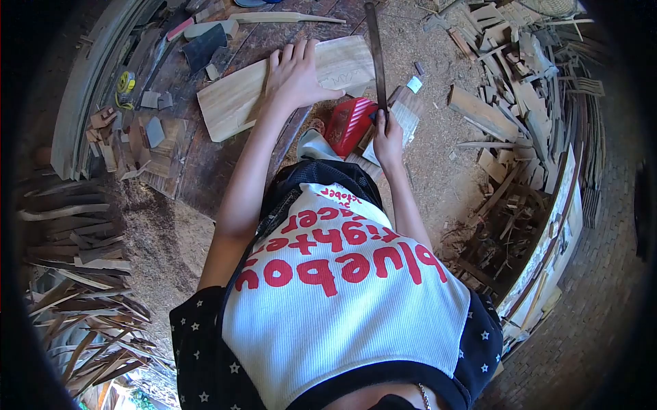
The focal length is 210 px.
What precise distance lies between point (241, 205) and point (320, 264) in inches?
5.94

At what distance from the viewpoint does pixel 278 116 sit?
266 mm

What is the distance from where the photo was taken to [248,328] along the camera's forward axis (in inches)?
5.50

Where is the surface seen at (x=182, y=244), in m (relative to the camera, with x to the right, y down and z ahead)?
(-1.073, 0.259, 1.215)

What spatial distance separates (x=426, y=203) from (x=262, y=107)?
4.485ft

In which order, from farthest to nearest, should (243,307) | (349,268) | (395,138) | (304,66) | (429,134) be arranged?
(429,134) > (395,138) > (304,66) > (349,268) > (243,307)

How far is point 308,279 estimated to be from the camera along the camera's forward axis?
0.563 ft

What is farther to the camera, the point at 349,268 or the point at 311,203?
the point at 311,203

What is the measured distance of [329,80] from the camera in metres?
0.300

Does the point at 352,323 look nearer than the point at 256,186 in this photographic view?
Yes

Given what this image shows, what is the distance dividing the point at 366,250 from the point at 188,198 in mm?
357

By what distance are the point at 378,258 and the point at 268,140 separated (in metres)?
0.207

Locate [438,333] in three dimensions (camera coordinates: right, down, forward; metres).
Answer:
(0.098, 0.115, 0.148)

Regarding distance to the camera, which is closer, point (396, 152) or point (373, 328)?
point (373, 328)

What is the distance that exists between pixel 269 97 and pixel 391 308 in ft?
1.006

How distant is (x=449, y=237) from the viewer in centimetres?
149.8

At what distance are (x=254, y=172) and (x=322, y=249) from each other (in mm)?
149

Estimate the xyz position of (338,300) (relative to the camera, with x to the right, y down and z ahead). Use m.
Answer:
(0.006, 0.077, 0.164)

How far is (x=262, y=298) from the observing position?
156 millimetres

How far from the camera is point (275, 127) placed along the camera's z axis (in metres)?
0.269

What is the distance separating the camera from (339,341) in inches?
5.65

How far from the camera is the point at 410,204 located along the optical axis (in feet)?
1.222

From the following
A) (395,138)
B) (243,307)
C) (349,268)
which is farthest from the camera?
(395,138)
